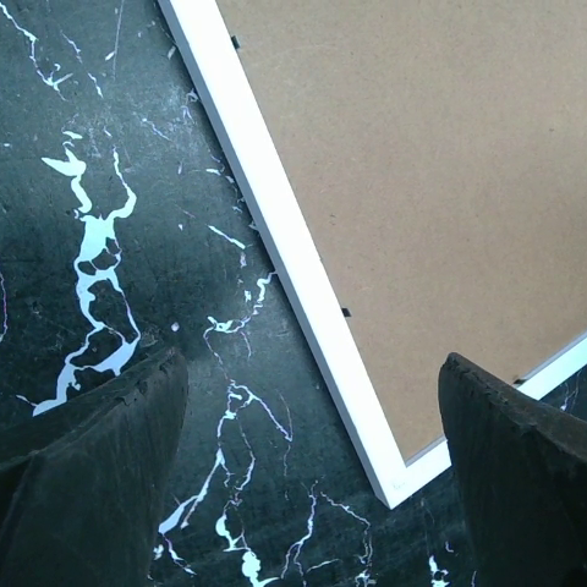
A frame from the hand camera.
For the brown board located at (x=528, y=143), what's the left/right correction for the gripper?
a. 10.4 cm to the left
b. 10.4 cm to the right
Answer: b.
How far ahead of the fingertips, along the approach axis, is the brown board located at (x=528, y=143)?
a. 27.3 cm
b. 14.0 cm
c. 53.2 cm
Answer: b.
